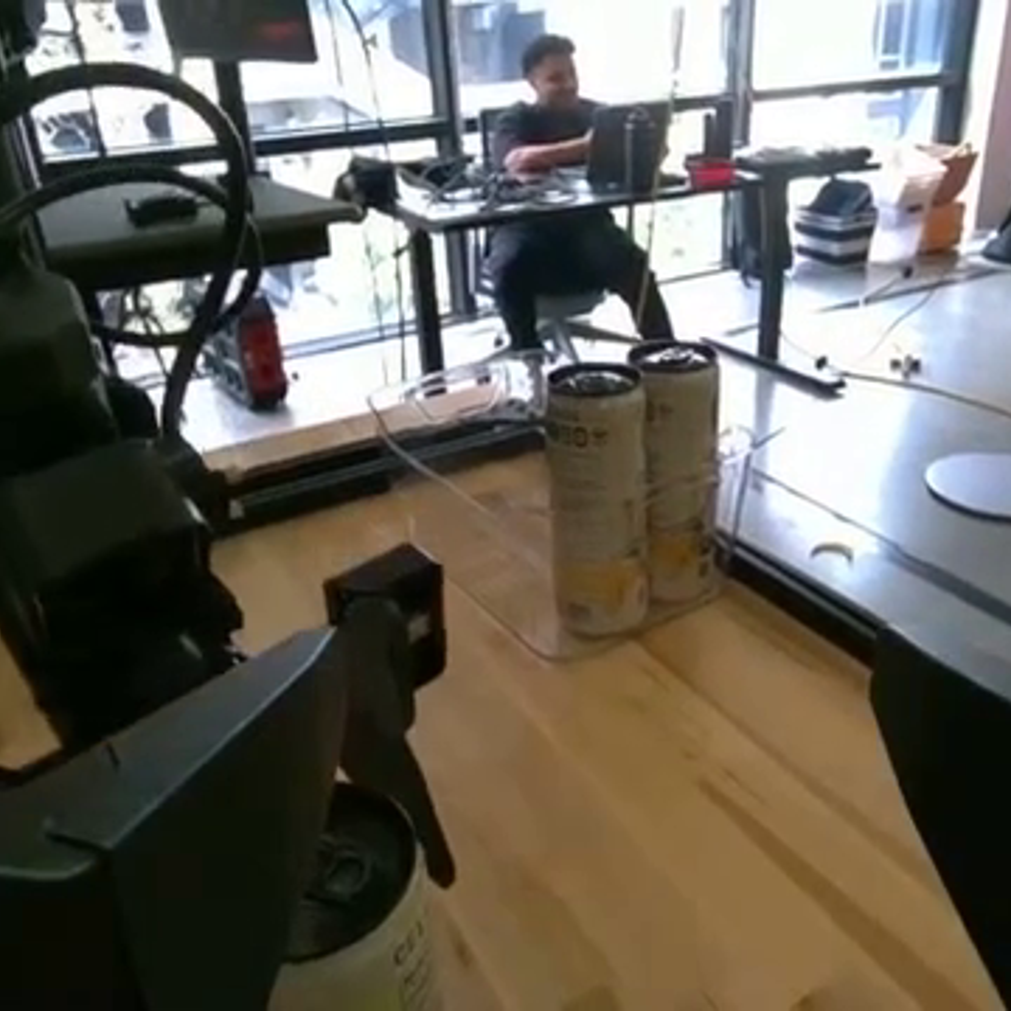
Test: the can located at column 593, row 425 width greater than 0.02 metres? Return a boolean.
true

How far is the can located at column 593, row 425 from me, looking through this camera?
49 centimetres

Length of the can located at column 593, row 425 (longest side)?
16 centimetres

